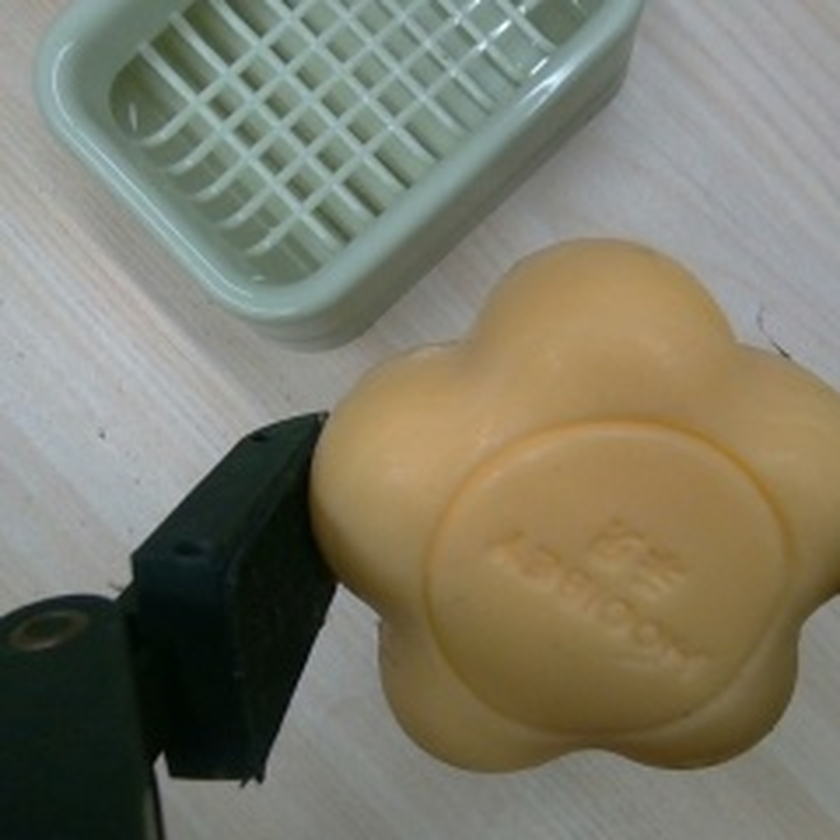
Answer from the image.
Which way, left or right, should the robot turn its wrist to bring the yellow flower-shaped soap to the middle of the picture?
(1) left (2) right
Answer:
2
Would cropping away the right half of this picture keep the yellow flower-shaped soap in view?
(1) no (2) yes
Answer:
1
